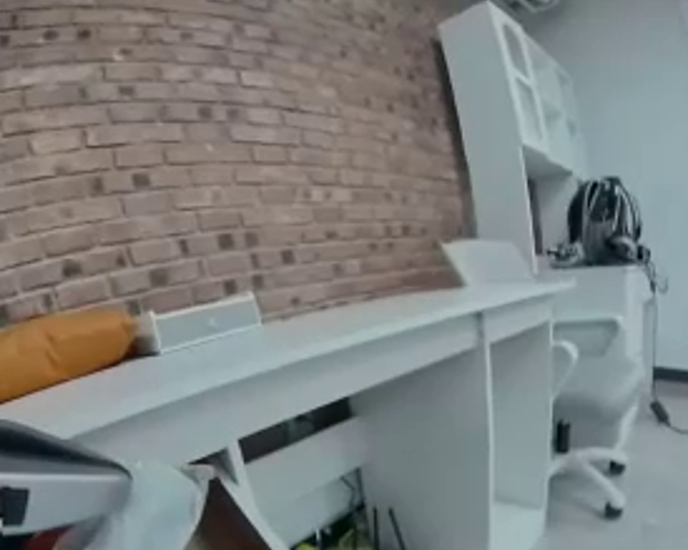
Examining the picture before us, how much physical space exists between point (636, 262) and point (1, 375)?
2.101m

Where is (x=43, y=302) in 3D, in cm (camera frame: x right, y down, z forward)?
(-62.9, 1.1, 69.2)

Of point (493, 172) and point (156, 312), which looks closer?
point (156, 312)

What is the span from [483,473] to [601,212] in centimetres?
146.8

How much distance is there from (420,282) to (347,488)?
0.824 m

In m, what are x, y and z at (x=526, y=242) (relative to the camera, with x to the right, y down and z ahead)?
(0.715, -0.160, 1.504)

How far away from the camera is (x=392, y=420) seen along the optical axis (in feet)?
2.881

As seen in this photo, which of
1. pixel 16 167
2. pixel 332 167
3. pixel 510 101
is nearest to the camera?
pixel 16 167

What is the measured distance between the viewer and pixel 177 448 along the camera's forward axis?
0.327m

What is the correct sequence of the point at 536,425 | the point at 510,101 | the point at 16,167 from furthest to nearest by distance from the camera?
the point at 510,101 → the point at 536,425 → the point at 16,167

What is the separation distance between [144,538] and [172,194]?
89.5cm

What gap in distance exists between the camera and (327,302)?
118.3 centimetres

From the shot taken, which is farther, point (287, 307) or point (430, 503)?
point (287, 307)

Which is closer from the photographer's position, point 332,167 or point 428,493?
point 428,493

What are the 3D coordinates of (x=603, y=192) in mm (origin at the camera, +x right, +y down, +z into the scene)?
(1170, -454, 1660)

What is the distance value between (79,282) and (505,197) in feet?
4.909

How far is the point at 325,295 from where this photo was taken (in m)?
1.180

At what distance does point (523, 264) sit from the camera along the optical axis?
56.80 inches

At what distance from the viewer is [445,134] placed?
172.5 centimetres

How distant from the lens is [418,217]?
1.521m

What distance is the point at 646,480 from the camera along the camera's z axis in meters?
1.045

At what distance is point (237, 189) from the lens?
104.1 centimetres

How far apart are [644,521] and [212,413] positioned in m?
1.331
